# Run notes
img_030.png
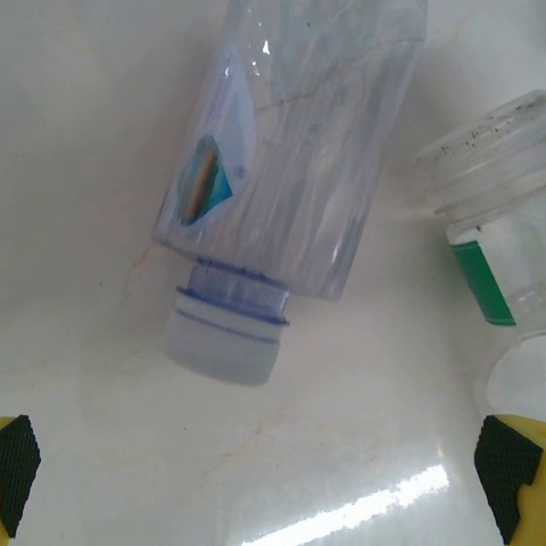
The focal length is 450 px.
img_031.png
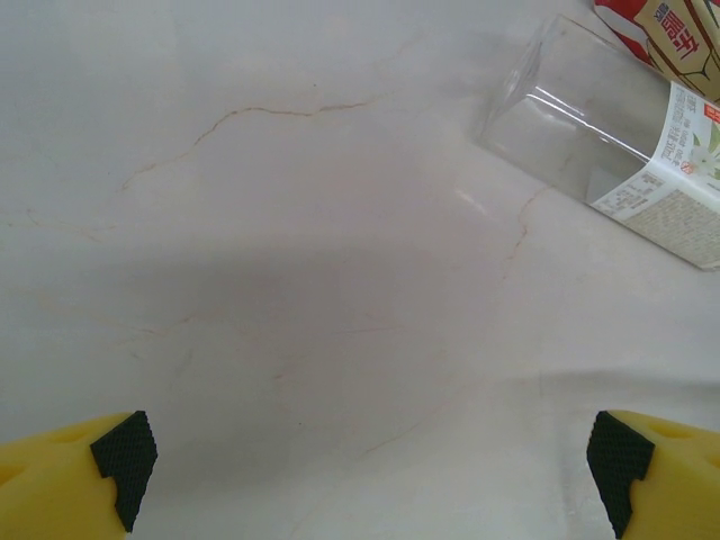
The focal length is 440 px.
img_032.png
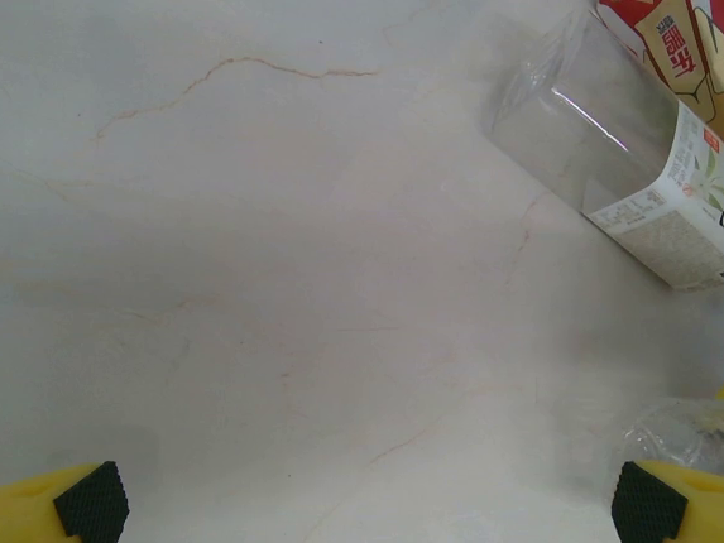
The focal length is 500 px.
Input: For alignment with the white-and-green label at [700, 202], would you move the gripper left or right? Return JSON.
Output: {"value": "right"}
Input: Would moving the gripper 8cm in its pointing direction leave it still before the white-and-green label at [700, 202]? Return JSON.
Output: {"value": true}
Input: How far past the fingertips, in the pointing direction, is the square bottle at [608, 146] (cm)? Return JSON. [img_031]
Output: {"value_cm": 14.4}
